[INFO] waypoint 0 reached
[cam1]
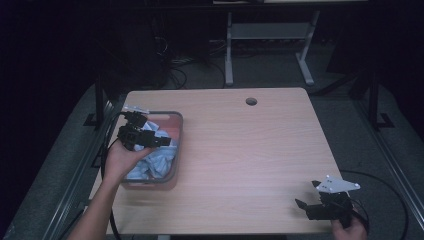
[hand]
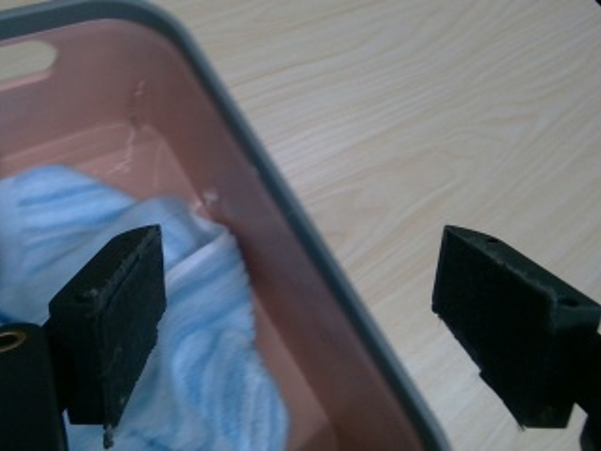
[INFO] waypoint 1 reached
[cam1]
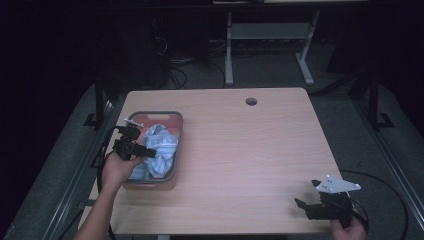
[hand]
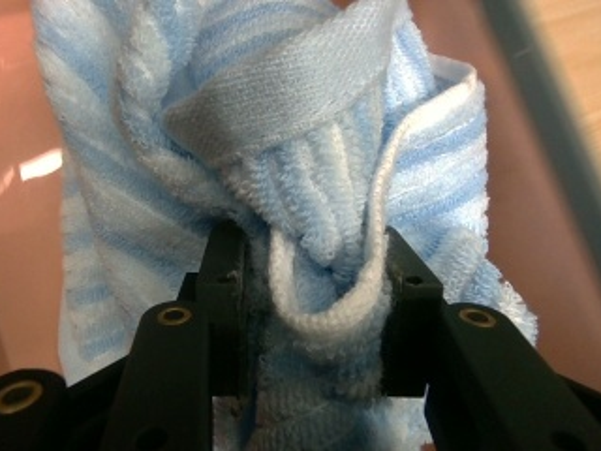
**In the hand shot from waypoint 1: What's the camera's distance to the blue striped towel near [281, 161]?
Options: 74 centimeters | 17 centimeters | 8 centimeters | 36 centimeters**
8 centimeters

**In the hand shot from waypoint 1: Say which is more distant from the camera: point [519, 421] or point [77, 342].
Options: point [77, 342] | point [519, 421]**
point [77, 342]

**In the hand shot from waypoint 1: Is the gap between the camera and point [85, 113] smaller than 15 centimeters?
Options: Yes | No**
Yes

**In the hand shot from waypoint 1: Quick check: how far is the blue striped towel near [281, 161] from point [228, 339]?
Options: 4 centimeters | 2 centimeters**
4 centimeters

